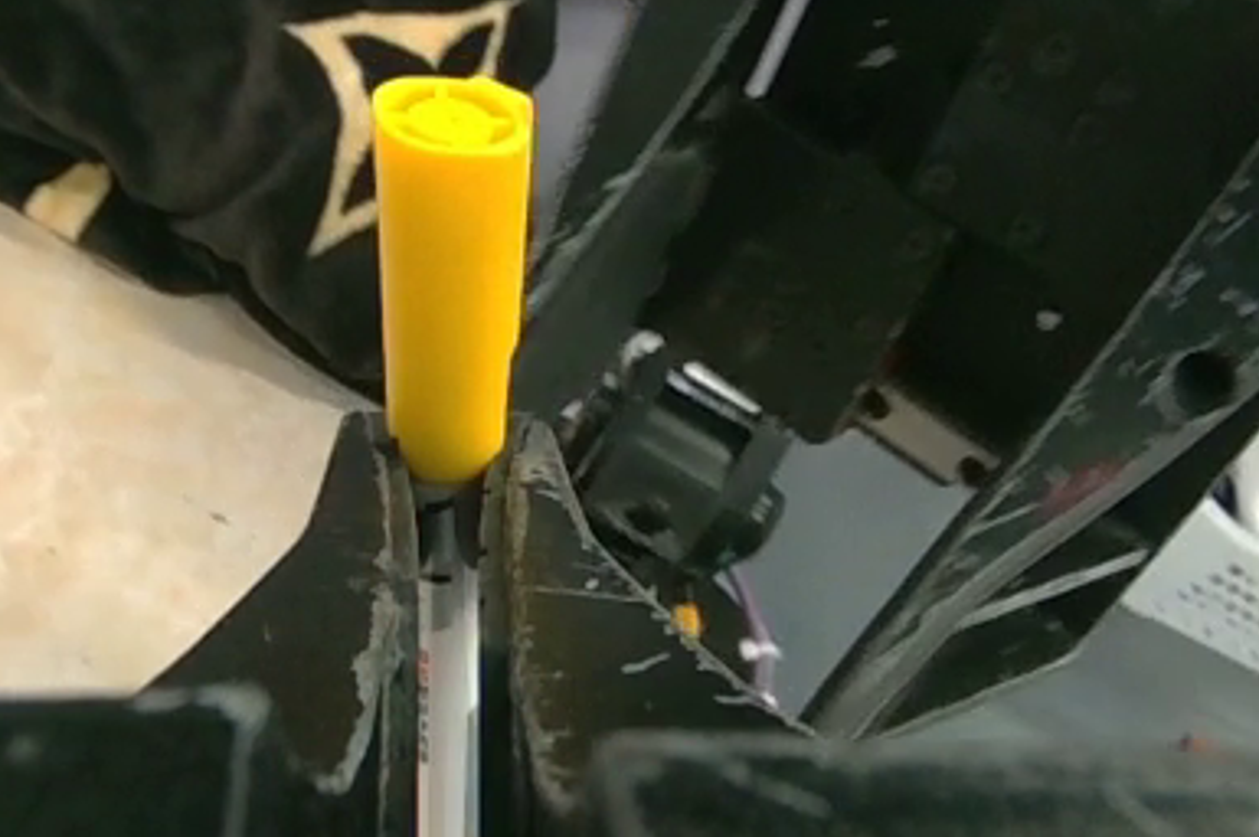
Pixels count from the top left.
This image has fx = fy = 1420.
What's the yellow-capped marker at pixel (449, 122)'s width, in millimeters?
11 mm
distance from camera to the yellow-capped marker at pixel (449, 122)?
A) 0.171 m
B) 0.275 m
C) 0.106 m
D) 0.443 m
C)
